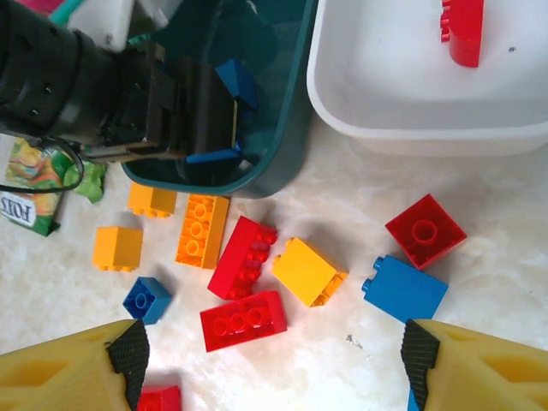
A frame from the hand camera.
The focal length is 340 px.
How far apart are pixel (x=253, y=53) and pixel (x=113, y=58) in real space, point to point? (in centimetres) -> 17.4
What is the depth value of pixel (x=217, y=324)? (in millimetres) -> 263
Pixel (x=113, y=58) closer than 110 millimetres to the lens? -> nope
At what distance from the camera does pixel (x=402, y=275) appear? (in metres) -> 0.201
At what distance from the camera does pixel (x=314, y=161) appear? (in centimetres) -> 27.8
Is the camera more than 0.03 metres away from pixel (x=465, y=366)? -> yep
